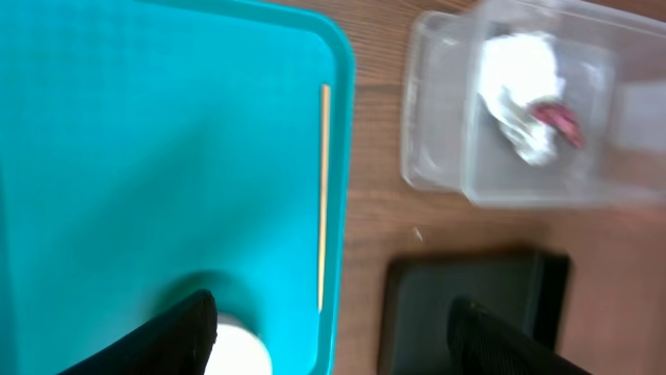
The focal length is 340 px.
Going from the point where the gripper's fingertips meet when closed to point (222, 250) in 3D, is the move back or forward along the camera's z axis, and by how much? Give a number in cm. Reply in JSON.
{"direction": "forward", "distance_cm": 23.6}

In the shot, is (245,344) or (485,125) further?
(485,125)

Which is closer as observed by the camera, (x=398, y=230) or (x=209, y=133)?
(x=209, y=133)

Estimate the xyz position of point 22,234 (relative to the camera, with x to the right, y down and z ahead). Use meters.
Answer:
(-0.255, 0.038, 0.274)

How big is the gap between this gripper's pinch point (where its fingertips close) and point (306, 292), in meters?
0.287

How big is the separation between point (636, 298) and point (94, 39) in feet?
2.807

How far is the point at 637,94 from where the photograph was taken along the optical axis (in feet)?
1.417

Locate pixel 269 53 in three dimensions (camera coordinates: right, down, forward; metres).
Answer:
(-0.061, -0.126, 0.315)

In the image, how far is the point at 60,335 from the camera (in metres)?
0.295

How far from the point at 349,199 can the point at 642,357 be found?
0.689 meters

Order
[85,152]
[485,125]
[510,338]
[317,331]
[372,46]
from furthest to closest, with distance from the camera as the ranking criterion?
[485,125]
[317,331]
[372,46]
[85,152]
[510,338]

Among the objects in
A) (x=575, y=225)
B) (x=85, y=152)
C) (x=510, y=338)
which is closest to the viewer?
(x=510, y=338)

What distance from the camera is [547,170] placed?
465 millimetres

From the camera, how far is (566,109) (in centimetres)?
40.0

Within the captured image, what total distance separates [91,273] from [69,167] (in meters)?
0.094

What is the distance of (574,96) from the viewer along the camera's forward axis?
0.458 metres

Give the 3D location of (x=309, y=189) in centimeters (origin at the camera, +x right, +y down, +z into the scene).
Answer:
(-2.5, 0.1, 35.1)

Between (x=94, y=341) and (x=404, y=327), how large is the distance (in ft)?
1.081

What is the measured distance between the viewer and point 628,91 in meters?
0.442

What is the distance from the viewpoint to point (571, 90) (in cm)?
45.5

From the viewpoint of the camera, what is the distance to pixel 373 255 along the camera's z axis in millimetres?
394

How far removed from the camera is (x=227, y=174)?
0.321 m

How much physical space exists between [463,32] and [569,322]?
485 millimetres

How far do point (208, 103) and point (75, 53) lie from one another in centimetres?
10.5

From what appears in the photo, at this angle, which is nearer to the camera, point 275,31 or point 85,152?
point 85,152

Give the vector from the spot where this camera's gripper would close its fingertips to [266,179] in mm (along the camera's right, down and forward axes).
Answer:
(-65, -42, 240)

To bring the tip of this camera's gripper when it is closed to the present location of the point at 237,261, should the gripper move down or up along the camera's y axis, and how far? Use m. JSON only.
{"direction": "down", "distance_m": 0.040}
